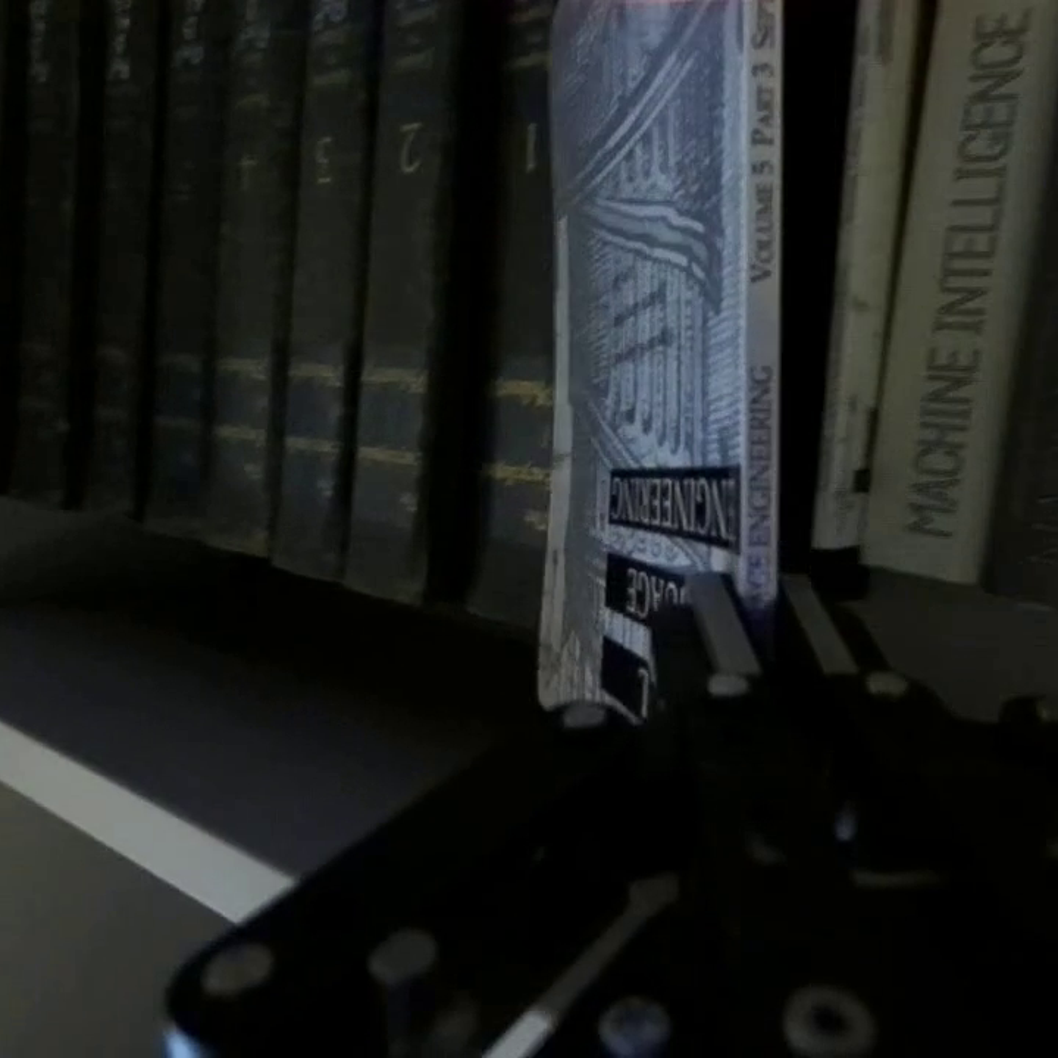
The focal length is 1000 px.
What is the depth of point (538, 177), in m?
0.33
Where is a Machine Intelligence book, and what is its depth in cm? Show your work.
Position in the image: (966, 296)
Edges: (900, 275), (1026, 293)
Span in pixels = √((1026 - 900)² + (293 - 275)²) = 127 px
True span ≈ 3.9 cm
Distance from the camera = focal length · true span / span in pixels = 1000 · 3.9 / 127 = 30.7 cm
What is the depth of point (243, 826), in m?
0.32
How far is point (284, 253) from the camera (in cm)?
39.7
